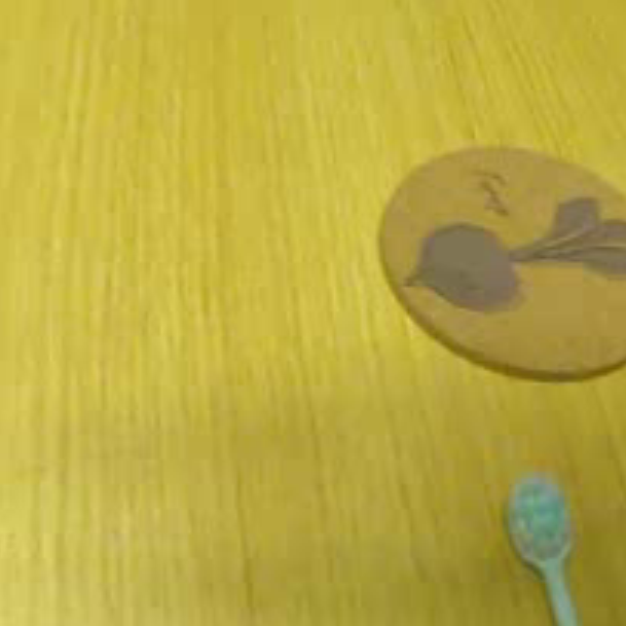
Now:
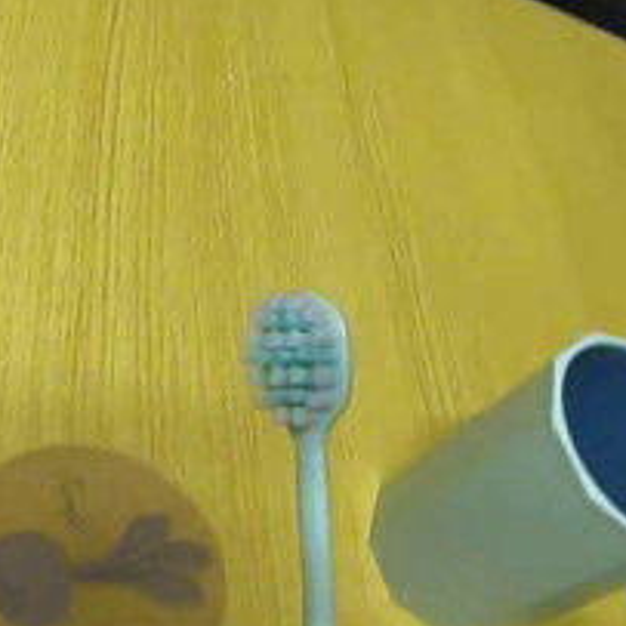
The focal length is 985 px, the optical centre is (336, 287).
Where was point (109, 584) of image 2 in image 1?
[552, 263]
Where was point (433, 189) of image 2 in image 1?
out of view
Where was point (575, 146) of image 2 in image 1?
out of view
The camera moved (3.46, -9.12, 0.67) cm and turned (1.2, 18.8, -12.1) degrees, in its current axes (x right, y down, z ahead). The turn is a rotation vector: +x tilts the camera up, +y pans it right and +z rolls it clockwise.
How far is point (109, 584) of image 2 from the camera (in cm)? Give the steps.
In image 1: (552, 263)
Lens distortion: too large to triangulate
Estimated depth ≈ 25.8 cm
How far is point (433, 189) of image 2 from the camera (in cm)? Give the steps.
In image 1: out of view, so can't triangulate
Estimated depth ≈ 46.1 cm
